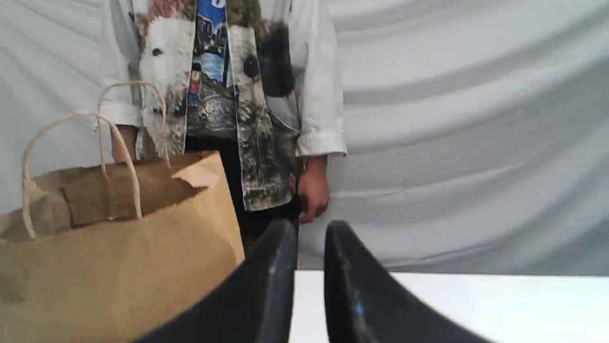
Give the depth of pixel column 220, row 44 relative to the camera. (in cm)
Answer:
85.7 centimetres
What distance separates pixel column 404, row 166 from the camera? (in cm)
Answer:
113.5 centimetres
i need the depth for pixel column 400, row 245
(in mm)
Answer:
1226 millimetres
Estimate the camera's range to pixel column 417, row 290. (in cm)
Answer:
62.3 centimetres
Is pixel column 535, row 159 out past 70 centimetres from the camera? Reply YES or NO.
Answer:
YES
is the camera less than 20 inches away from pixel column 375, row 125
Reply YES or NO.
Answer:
NO
